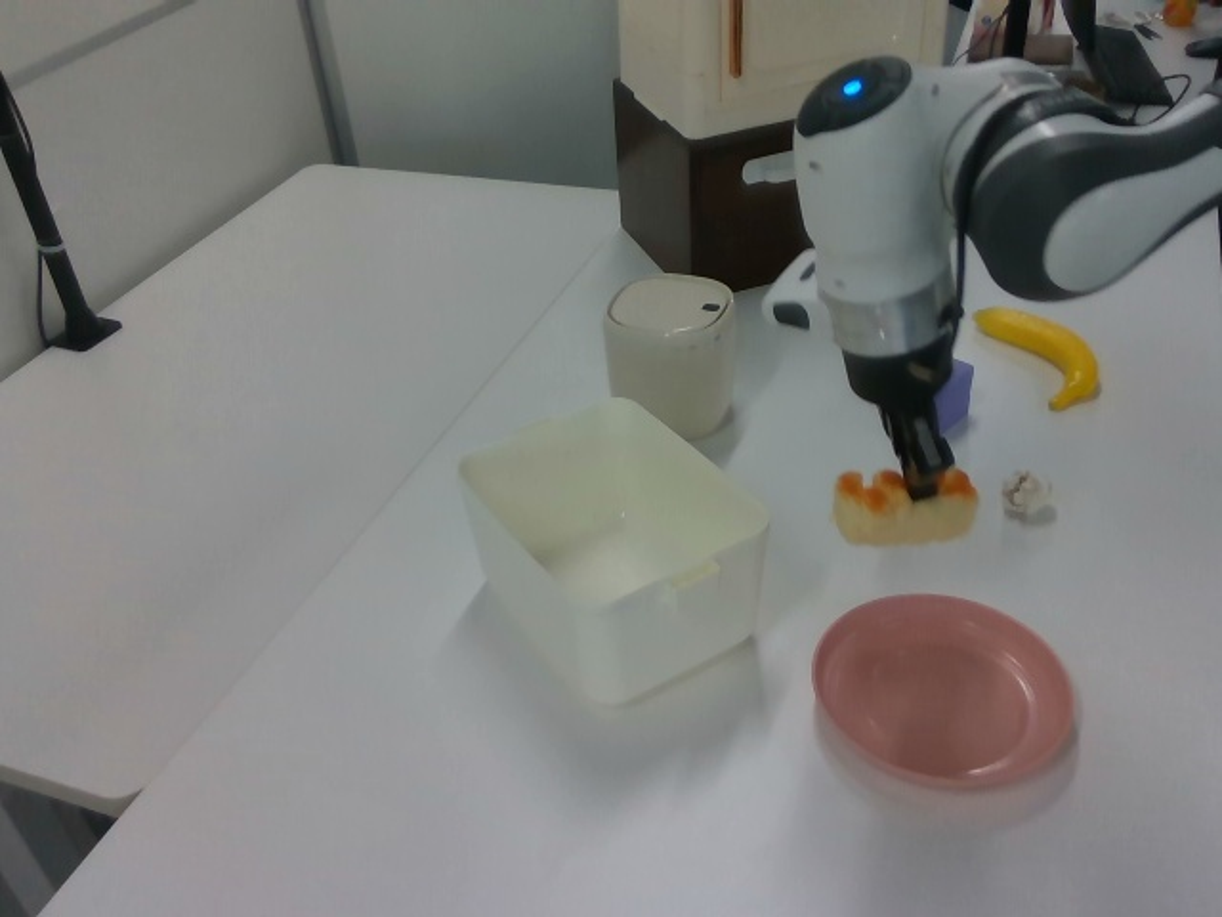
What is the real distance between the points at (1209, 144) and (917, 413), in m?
0.260
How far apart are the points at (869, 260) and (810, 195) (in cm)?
5.6
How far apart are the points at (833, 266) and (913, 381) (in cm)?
10.9
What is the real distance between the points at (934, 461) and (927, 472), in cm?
1.0
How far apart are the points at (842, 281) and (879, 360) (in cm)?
7.4
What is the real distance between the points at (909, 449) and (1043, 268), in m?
0.248
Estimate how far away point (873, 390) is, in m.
0.816
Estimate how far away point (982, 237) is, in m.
0.668
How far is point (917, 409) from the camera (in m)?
0.819
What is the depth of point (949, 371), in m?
0.818
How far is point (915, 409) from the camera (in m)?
0.819
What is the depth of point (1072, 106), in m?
0.673
